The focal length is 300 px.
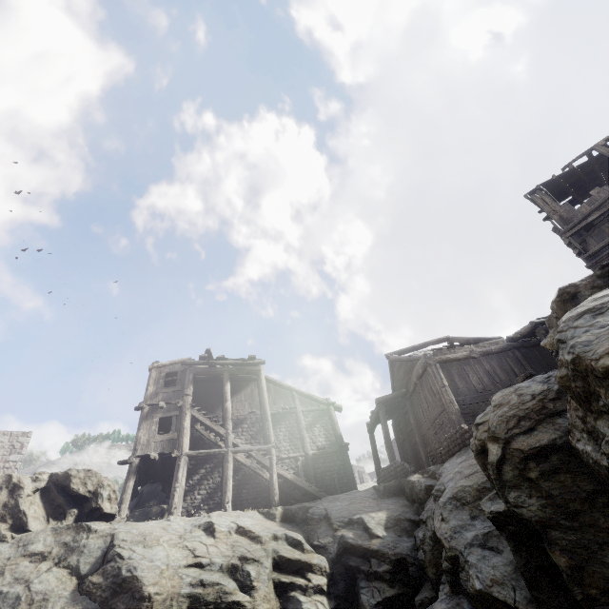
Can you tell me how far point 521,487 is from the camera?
4754 mm

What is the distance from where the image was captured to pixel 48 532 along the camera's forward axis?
30.4ft

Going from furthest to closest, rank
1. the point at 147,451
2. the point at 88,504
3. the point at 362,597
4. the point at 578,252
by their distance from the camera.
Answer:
the point at 147,451, the point at 578,252, the point at 88,504, the point at 362,597

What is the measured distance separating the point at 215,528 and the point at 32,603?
4852 mm

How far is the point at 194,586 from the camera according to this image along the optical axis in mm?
8688

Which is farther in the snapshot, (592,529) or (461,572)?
(461,572)

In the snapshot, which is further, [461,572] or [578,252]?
[578,252]

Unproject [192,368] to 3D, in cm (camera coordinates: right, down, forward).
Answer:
(-702, 403, 1912)

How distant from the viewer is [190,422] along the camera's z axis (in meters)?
18.9

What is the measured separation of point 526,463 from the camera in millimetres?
4727

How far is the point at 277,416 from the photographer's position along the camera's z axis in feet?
67.8

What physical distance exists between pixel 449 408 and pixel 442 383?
135cm

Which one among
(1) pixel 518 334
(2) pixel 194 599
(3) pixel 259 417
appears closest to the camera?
(2) pixel 194 599

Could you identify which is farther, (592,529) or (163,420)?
(163,420)

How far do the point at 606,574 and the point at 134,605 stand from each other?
9836 mm

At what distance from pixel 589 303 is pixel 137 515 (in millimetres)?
18887

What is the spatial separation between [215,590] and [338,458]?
39.2ft

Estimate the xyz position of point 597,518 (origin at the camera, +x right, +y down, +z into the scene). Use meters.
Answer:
(3.83, 2.80, 3.99)

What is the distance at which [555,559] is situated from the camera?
426cm

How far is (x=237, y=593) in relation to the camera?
8922 millimetres

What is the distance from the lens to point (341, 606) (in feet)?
33.4

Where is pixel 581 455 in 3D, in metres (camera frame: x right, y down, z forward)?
(3.57, 1.94, 3.91)

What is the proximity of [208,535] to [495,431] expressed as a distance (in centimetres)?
1038
